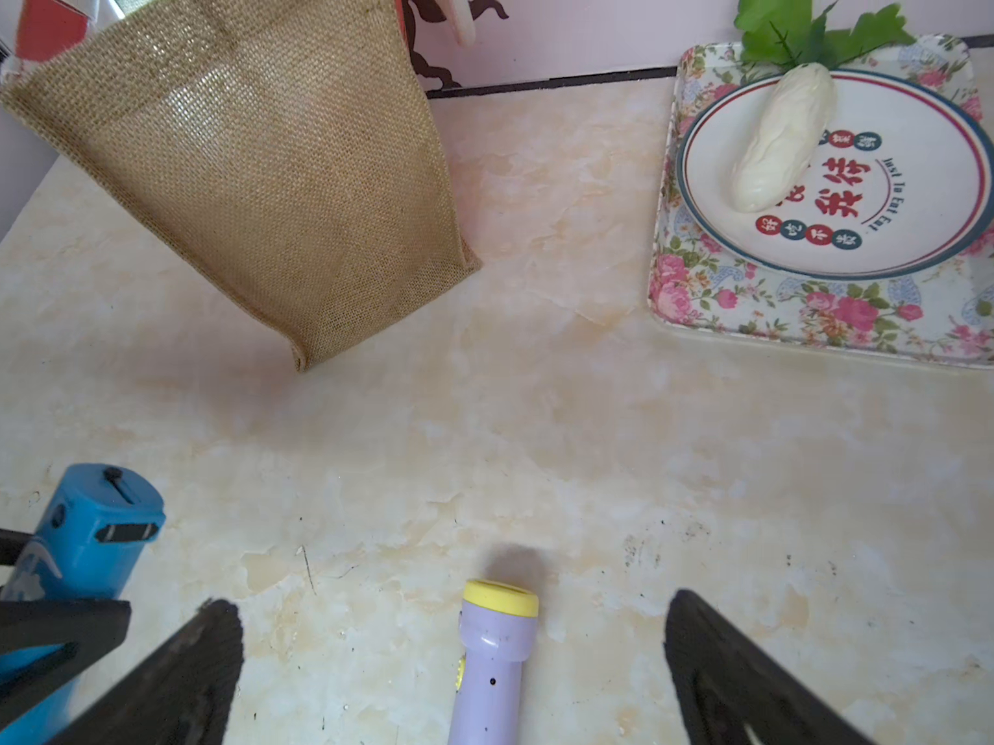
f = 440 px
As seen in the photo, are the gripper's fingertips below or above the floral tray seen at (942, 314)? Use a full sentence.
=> In the photo, the gripper's fingertips are below the floral tray seen at (942, 314).
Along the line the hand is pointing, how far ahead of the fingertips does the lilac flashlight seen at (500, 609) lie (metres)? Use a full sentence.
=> The fingertips would draw level with the lilac flashlight seen at (500, 609) after a forward move of 0.104 metres.
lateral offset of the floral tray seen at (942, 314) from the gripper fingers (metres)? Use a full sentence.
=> I need to move sideways to line up with the floral tray seen at (942, 314), and the move is 0.329 metres right.
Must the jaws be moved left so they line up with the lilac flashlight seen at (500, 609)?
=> no
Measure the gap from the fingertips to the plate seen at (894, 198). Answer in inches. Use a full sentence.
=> The straight-line distance between the gripper tips and the plate seen at (894, 198) is 17.3 inches.
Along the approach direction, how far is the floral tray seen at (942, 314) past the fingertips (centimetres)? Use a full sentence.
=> Projected onto the approach axis, the distance from the fingertips to the floral tray seen at (942, 314) comes to 22.0 centimetres.
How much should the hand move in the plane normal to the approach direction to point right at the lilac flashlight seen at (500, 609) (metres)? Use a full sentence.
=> To center the lilac flashlight seen at (500, 609) on the tool axis, the gripper moves 0.026 metres right and 0.135 metres down.
